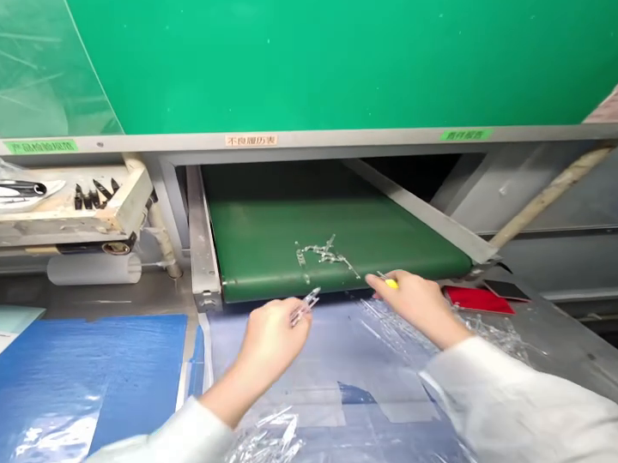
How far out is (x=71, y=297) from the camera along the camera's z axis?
18.17 inches

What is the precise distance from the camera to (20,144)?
28.5 centimetres

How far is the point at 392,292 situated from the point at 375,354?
0.195 metres

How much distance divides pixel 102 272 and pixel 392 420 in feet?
1.943

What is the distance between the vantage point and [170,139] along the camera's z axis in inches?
13.42

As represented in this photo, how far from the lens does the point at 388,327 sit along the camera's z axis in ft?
1.722

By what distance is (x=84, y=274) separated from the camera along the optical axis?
0.457m

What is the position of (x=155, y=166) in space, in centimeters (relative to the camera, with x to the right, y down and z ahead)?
(-25.4, -14.7, 42.0)

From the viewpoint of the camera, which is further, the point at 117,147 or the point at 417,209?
the point at 417,209

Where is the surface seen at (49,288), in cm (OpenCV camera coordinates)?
(-58.0, 16.7, 47.5)

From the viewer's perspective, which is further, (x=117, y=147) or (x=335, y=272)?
(x=335, y=272)

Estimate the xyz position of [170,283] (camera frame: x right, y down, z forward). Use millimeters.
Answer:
(-310, 154, 546)

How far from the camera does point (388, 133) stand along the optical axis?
17.10 inches

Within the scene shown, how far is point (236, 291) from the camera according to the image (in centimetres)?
39.6

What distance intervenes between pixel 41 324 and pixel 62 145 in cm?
44.2

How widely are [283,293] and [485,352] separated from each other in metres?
0.237

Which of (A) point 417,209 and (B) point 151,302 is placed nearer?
(B) point 151,302

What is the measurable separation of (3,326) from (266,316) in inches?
21.67

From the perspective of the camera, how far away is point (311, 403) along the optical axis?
367mm

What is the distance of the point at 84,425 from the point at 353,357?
0.418 m

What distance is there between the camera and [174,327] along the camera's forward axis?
43.7 cm
